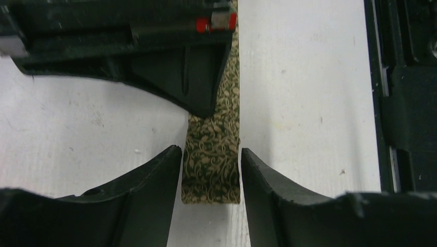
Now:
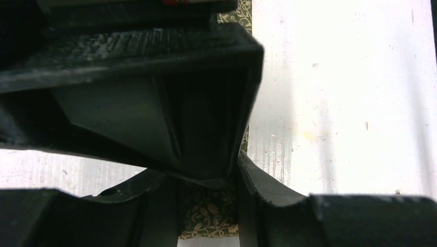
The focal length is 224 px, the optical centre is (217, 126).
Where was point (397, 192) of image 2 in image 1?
[343, 171]
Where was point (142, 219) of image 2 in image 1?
on the gripper
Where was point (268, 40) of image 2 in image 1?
[248, 49]
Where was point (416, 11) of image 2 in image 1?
[356, 37]
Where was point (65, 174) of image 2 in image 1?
[72, 150]
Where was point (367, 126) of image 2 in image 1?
[321, 121]
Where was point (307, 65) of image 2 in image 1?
[278, 71]
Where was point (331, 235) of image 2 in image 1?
on the gripper
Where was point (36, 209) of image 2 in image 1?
on the gripper
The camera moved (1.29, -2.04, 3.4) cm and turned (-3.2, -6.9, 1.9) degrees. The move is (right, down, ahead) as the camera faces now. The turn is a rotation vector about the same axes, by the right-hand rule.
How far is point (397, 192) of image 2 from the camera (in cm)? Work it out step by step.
Match in image 1: (343, 171)
Lens distortion: small
With the camera's turn undone = (343, 171) rotated by (3.2, 6.9, -1.9) degrees = (381, 156)
Disparity in y = 156 - 192 = -36 px
Pixels from centre = 156 - 126 = 30 px
Depth = (focal length * move down - pixels from centre * move ahead) / disparity = (224 * (-2.04) - 30 * 3.4) / (-36) = (-456.96 - 102) / (-36) = -558.96 / (-36) = 15.5 cm
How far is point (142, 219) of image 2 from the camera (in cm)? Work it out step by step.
Match in image 1: it moves with the camera, so can't triangulate
Depth by eye: about 6.2 cm
